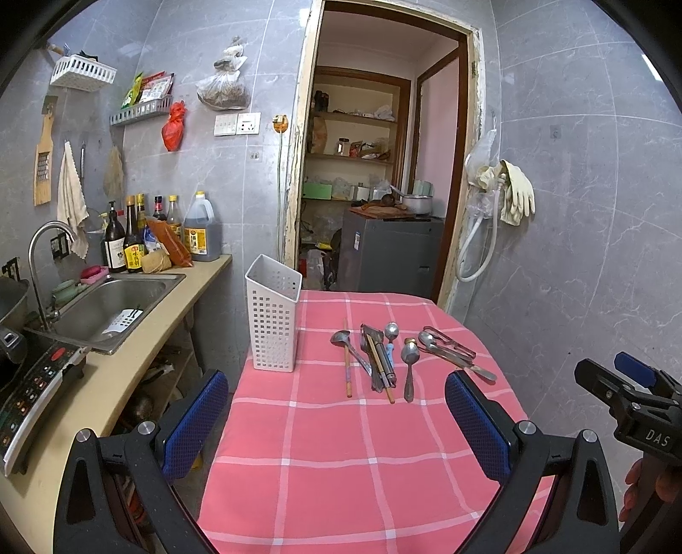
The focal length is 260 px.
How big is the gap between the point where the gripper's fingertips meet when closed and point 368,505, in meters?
0.20

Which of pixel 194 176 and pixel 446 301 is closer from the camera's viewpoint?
pixel 194 176

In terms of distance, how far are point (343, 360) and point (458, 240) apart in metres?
0.84

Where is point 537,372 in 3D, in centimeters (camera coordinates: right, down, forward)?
(68.1, 25.6, 67.2)

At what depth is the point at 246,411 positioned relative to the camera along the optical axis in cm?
33.0

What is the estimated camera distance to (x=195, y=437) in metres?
0.07

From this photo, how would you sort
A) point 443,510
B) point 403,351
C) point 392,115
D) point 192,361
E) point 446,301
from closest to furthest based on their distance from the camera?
point 443,510 → point 403,351 → point 192,361 → point 446,301 → point 392,115

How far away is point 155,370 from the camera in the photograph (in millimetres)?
768

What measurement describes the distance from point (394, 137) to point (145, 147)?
190.0 centimetres

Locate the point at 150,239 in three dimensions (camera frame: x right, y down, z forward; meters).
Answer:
(-0.648, -0.201, 0.727)

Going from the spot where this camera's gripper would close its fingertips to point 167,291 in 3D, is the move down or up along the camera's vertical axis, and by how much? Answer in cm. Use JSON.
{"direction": "up", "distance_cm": 5.1}

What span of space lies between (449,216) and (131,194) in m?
1.39

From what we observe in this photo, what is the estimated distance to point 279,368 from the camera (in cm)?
42.0

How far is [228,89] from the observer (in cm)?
60.6

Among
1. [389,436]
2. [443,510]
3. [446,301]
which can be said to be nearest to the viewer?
[443,510]

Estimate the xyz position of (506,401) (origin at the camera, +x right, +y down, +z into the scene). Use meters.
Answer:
(0.293, 0.181, 0.360)

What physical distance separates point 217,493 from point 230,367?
1.05m

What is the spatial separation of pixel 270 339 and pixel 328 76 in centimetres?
224.8

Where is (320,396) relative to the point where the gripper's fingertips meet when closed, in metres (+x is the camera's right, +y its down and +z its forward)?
(-0.025, 0.116, 0.248)

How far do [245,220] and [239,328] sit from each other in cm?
46.6

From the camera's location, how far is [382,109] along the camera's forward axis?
178.0 centimetres

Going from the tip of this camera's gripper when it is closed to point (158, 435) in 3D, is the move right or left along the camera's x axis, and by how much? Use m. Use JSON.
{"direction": "left", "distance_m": 0.055}

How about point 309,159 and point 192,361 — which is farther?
point 309,159

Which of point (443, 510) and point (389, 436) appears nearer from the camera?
point (443, 510)

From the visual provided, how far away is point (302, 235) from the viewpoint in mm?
2225

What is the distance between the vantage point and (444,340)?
53.1 centimetres

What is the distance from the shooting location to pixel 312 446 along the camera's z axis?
28.5 cm
